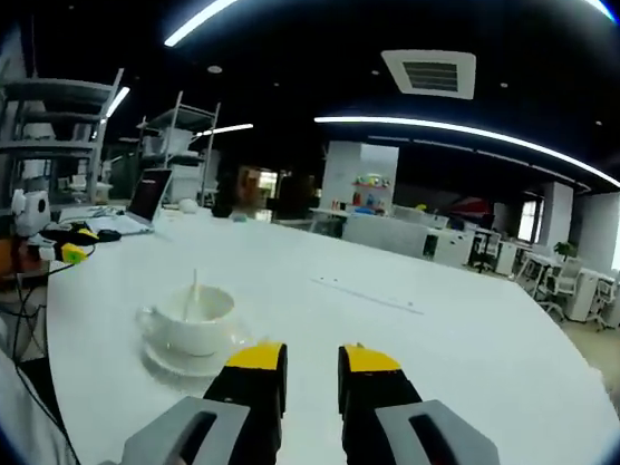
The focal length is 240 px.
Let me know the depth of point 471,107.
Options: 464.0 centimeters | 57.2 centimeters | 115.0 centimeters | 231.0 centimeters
231.0 centimeters
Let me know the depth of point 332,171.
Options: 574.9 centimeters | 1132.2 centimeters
574.9 centimeters
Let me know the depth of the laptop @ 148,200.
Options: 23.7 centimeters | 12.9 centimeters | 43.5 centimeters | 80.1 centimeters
80.1 centimeters
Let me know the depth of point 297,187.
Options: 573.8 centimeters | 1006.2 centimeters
573.8 centimeters
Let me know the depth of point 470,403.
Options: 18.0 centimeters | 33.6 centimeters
18.0 centimeters
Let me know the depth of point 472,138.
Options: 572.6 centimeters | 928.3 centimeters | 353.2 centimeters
353.2 centimeters
